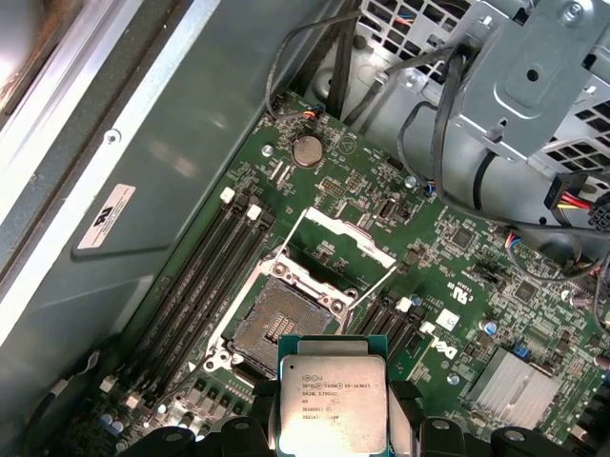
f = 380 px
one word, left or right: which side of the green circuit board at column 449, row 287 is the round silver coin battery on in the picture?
Left.
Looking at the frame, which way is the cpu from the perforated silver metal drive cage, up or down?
Down.
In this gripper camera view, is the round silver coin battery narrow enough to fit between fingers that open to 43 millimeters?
Yes.
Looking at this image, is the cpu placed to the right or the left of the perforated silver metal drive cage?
Left.
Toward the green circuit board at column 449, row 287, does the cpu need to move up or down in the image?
Up.
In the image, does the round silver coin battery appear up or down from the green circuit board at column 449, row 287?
Up.
